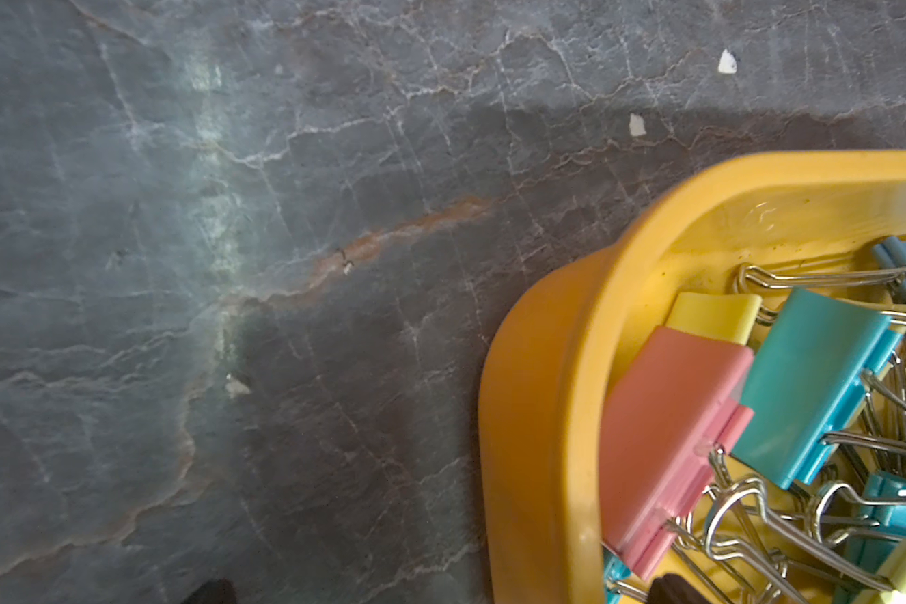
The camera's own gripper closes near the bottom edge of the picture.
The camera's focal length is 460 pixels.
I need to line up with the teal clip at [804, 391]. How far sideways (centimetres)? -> 10.3 cm to the right, roughly.
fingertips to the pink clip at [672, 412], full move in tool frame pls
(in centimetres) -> Shift 5.6 cm to the right, 2.2 cm up and 3.0 cm forward.
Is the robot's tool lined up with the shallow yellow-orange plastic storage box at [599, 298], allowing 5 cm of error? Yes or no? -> no
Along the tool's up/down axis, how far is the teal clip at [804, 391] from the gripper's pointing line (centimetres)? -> 1.6 cm up in the tool frame.
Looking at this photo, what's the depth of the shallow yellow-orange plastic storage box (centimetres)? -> Approximately 7.2 cm.
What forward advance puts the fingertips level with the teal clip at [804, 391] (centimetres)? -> 4.8 cm more.
